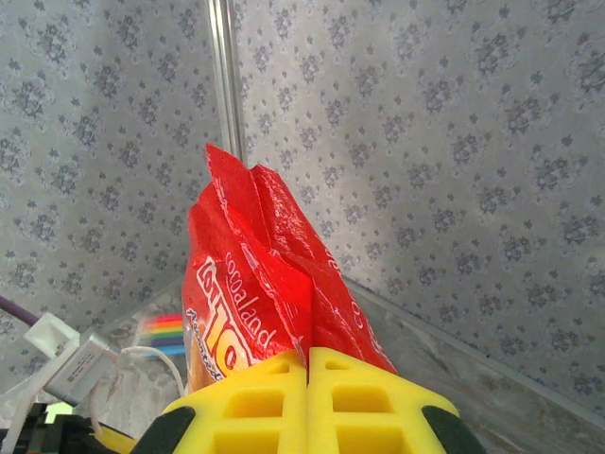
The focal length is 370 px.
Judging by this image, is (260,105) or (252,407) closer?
(252,407)

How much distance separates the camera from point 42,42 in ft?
1.67

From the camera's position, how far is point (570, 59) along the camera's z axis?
42.3cm

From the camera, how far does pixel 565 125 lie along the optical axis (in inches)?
17.86

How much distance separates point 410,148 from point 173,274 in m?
0.61

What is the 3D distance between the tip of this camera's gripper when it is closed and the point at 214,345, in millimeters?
40

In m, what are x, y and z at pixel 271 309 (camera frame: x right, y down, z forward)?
(-0.009, 0.023, 0.103)

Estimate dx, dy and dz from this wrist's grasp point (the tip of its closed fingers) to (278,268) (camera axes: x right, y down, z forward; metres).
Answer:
(-0.008, -0.024, 0.012)

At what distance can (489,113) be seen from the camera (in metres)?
0.50

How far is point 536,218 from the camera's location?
1.723 feet

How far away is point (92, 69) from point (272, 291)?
62.9 cm

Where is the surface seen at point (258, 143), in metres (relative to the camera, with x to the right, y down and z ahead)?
(-0.101, -0.187, 0.823)

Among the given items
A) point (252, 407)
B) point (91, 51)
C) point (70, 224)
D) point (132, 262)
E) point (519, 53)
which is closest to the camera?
point (252, 407)

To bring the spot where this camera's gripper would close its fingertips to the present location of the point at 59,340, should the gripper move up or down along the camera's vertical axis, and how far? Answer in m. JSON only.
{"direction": "down", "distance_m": 0.043}

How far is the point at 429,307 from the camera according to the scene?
72.7 cm

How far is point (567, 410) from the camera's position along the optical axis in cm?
59.2

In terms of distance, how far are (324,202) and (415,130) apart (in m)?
0.26

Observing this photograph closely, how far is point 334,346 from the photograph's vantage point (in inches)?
3.92

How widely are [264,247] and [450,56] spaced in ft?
1.64

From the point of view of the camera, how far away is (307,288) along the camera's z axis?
10.5cm

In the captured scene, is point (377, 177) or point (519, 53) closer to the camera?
point (519, 53)

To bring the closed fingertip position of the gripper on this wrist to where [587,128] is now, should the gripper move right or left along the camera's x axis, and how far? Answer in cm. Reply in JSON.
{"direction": "right", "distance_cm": 34.2}

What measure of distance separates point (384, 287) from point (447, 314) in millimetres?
136

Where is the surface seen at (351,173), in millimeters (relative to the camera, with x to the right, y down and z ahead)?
(89, -101, 697)

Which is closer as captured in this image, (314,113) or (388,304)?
(314,113)

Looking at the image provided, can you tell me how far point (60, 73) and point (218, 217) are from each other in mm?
571

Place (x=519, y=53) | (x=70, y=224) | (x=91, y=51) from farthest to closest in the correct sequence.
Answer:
(x=70, y=224) > (x=91, y=51) > (x=519, y=53)
